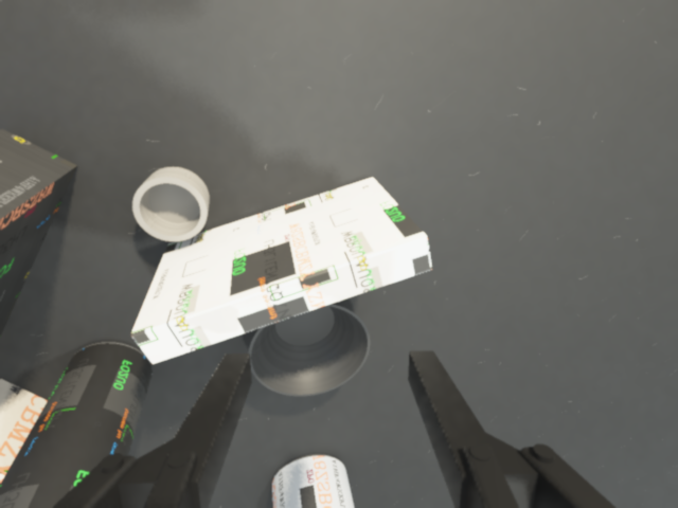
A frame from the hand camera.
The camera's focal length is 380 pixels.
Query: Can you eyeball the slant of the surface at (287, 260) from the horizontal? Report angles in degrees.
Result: 90°
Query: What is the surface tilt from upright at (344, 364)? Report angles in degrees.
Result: 27°
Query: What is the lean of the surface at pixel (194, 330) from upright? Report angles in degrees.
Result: 90°
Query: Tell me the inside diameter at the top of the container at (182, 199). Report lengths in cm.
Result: 3.1 centimeters
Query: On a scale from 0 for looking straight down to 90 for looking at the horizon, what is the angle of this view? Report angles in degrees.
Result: 31°
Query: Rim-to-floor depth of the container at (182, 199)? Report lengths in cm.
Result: 1.7 centimeters
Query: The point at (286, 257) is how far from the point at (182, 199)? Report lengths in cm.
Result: 8.3 centimeters
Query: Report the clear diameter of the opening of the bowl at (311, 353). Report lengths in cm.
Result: 8.0 centimeters
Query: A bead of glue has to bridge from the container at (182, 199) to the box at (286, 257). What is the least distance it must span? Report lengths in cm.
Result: 0.7 centimeters
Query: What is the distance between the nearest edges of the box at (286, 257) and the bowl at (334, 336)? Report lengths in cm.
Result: 3.4 centimeters
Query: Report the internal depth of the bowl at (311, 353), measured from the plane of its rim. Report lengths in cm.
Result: 3.2 centimeters
